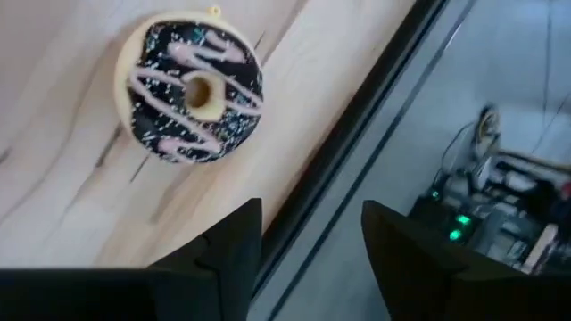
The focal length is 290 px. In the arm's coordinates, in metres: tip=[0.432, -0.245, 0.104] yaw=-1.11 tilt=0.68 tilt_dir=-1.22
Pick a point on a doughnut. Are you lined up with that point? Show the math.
Doughnut: pixel (187, 84)
Where the gripper would land if lowered straight down: (218, 149)
Error right in the image ≈ -0.010 m
Error up in the image ≈ 0.036 m
Image right, in the arm's axes = (cos(yaw), sin(yaw)) = (cos(-1.11), sin(-1.11)) = (0.445, -0.896)
Image up, in the arm's axes = (-sin(yaw), cos(yaw)) = (0.896, 0.445)
Move = error right × image right + error up × image up = -0.010 × (0.445, -0.896) + 0.036 × (0.896, 0.445) = (0.028, 0.025) m
Target = tip + move = (0.432, -0.245) + (0.028, 0.025) = (0.460, -0.220) m
Length of the move = √(0.028² + 0.025²) = 0.038 m
Lined up (within 0.02 m)? 0.038 ≥ 0.02, so no
